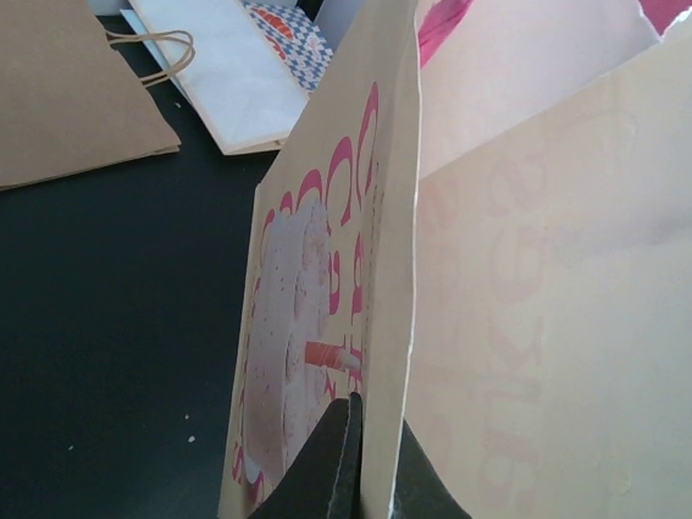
Input: Which has the larger distance to the camera, the spot at pixel 234,51 or the spot at pixel 99,175?
Output: The spot at pixel 234,51
Input: In this picture, how far from the camera is the spot at pixel 93,440?
Output: 0.337 metres
Input: Find the distance between the spot at pixel 176,62 and the camera.
Output: 0.563 metres
Input: Could you estimate how far the spot at pixel 17,420 is from the camera?
Output: 0.324 metres
